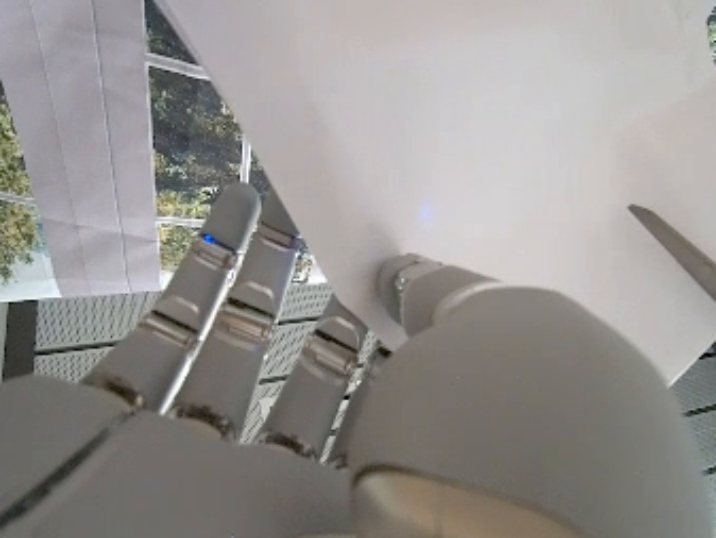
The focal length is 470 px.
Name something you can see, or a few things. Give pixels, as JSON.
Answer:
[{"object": "paper", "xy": [466, 103]}]

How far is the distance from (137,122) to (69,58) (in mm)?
85

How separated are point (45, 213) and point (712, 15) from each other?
94.3 centimetres

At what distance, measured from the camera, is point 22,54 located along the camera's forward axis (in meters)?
0.526

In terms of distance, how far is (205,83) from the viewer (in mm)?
575

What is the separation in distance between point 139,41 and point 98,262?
0.316m

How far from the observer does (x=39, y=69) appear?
537 millimetres

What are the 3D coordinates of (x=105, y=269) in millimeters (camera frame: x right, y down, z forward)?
(-387, 2, 717)

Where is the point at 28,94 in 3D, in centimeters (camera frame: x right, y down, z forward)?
(-37.3, -17.9, 55.2)

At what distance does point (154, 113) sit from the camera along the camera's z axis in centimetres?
58.7

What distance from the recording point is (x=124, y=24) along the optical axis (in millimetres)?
526

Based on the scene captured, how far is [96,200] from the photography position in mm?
646

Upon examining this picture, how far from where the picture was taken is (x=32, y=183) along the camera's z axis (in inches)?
24.42

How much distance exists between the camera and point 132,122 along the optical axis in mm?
589
